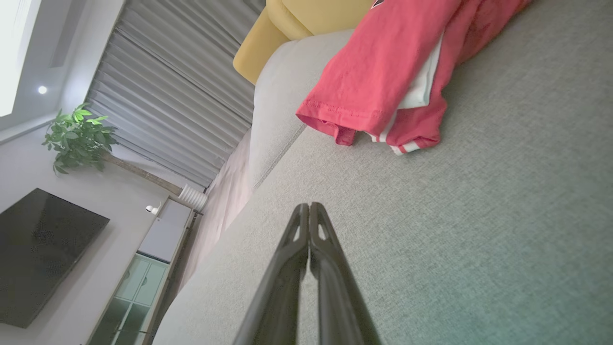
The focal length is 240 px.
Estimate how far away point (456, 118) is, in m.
0.170
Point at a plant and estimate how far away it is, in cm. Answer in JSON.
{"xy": [79, 138], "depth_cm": 267.5}
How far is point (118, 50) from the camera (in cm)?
293.5
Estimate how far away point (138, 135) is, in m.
3.547
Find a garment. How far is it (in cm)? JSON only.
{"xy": [383, 81], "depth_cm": 18.1}
